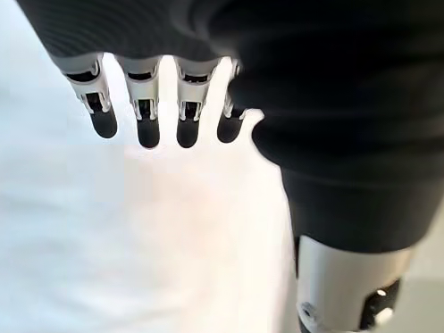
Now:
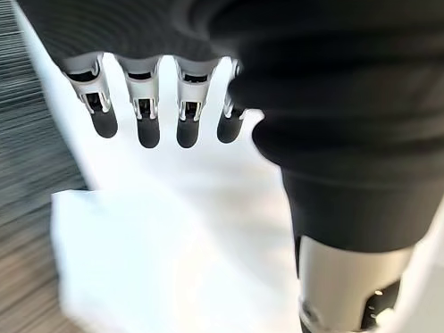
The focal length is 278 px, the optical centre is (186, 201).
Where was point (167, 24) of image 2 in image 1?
on the gripper
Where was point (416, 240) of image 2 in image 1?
on the gripper
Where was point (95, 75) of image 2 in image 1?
on the gripper
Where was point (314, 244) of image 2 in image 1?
on the gripper
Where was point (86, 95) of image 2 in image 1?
on the gripper
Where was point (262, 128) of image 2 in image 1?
on the gripper
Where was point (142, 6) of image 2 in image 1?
on the gripper
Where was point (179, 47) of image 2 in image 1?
on the gripper
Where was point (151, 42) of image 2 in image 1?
on the gripper
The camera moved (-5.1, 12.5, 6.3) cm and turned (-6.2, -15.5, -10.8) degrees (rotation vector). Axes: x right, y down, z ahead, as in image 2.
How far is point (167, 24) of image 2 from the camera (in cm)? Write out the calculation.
In image 1: it moves with the camera, so can't triangulate
Depth by eye ≈ 6.8 cm
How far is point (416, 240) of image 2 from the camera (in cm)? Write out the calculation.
In image 1: it moves with the camera, so can't triangulate
Depth by eye ≈ 7.0 cm
